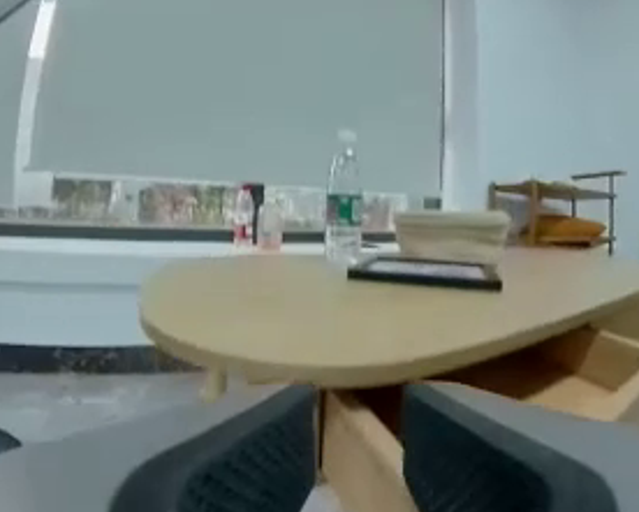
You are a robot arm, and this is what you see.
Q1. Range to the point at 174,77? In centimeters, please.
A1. About 124.5 centimeters.

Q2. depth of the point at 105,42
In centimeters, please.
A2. About 112.3 centimeters.

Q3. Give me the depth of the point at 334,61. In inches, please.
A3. About 57.7 inches.

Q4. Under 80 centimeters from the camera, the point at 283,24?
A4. No.

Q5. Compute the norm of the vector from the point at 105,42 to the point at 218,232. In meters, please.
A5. About 0.908 meters.

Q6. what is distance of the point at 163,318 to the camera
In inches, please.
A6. About 12.2 inches.

